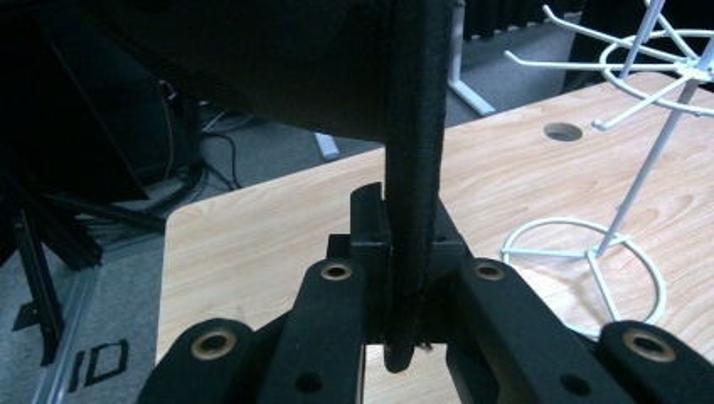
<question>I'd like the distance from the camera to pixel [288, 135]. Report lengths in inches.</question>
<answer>I'd say 66.3 inches.</answer>
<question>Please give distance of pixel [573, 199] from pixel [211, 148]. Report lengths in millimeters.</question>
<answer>Looks like 1570 millimeters.</answer>
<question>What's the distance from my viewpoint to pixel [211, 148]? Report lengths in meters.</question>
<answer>Pixel [211, 148] sits about 1.670 meters away.</answer>
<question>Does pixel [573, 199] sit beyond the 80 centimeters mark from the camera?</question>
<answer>No.</answer>
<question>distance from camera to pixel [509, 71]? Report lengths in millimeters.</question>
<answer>It's about 1899 millimeters away.</answer>
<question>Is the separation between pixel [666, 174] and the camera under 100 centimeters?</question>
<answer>Yes.</answer>
